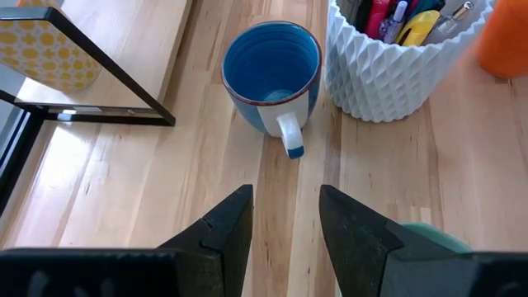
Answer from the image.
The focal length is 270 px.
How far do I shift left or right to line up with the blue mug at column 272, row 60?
4mm to the left
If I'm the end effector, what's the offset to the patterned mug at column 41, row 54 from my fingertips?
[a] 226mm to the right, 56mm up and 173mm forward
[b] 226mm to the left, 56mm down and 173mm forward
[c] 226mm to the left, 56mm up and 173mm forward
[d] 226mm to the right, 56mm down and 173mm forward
c
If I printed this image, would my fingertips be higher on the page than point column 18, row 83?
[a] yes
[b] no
b
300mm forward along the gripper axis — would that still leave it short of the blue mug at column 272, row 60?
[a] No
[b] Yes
a
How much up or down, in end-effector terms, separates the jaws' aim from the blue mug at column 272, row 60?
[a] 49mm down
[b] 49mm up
b
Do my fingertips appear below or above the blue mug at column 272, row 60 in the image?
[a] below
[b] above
a
